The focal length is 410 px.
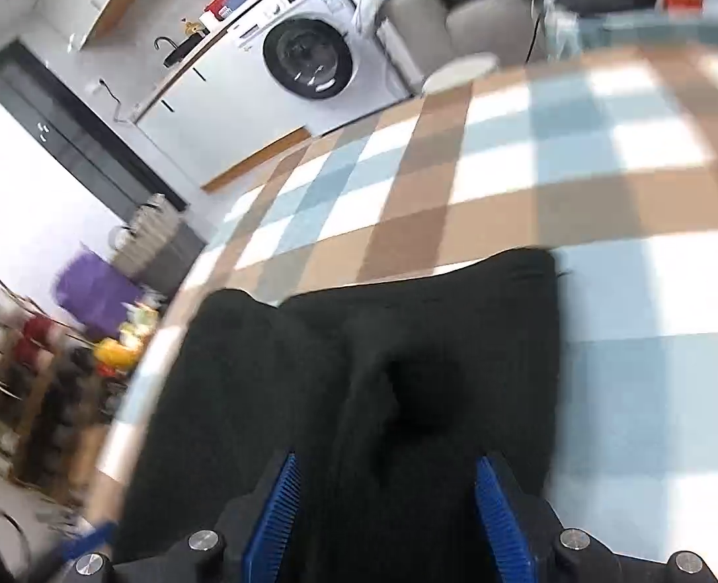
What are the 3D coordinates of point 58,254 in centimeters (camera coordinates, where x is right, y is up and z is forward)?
(-151.2, 26.0, 163.7)

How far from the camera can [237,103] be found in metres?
2.348

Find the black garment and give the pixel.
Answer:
[422,383]

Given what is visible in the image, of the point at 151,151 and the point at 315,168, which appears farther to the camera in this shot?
the point at 151,151

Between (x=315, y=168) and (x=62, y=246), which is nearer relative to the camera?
(x=315, y=168)

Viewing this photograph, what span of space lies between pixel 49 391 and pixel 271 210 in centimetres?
157.2

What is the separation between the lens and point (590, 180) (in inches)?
9.69

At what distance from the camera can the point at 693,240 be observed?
172 mm

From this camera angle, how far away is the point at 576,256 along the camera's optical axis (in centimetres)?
21.4

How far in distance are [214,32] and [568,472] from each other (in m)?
2.624

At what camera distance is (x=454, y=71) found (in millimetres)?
1413

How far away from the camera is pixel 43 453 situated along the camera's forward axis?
125.1 cm

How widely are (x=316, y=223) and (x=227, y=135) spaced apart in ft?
8.386

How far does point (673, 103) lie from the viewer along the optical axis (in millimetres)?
249

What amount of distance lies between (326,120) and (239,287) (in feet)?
6.776

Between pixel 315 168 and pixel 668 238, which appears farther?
pixel 315 168

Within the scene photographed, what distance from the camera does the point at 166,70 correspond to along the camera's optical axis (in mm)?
2678

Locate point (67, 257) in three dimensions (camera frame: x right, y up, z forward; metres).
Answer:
(-1.481, 0.245, 1.676)
